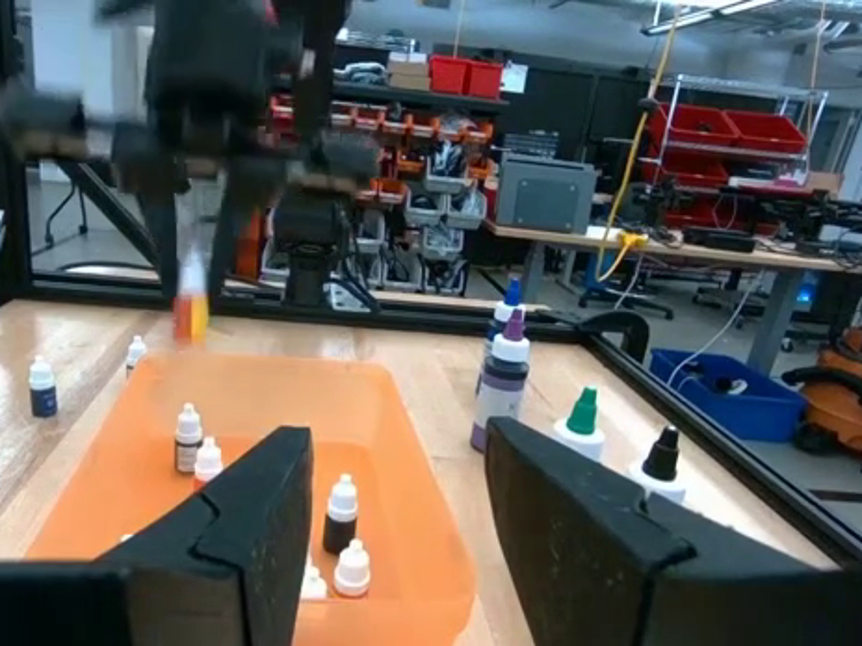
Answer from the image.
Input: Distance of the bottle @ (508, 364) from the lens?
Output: 46.9 centimetres
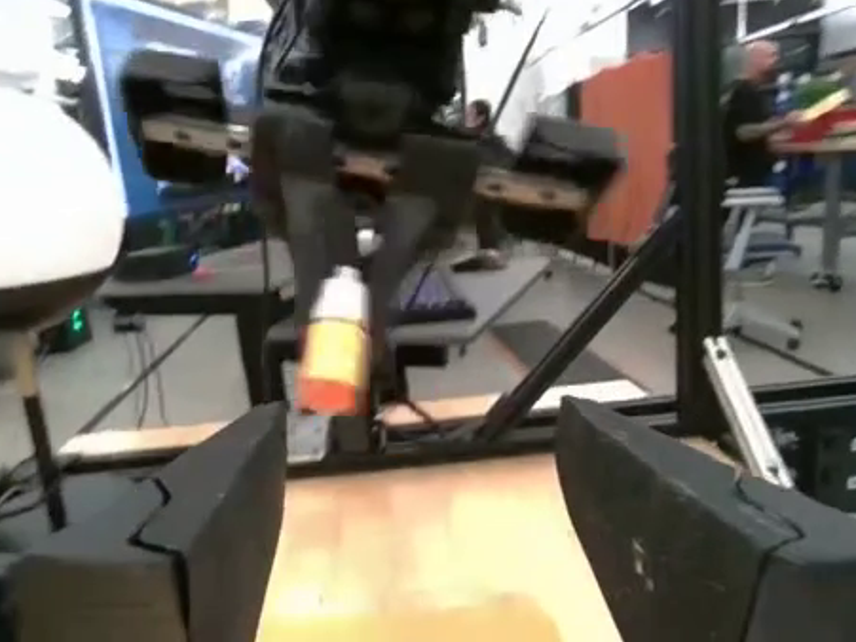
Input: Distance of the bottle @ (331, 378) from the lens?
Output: 16.3 centimetres
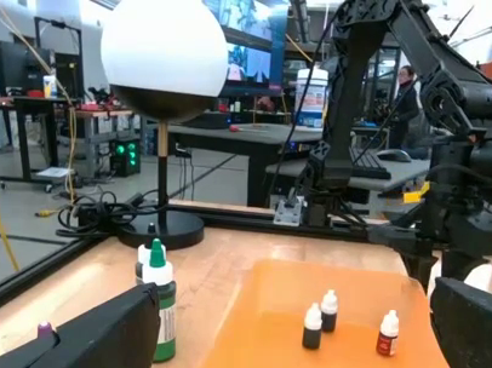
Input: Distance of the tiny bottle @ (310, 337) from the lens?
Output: 40.5 centimetres
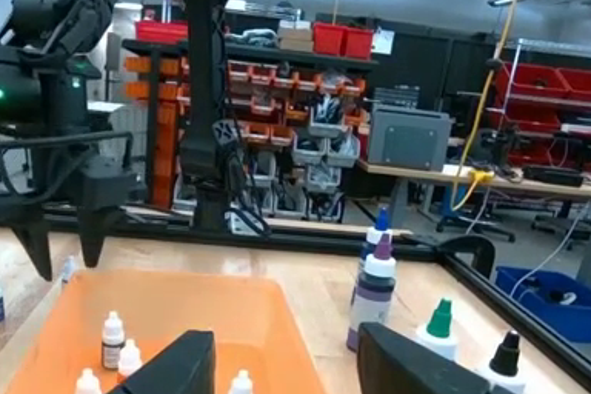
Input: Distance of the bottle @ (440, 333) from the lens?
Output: 32.7 centimetres
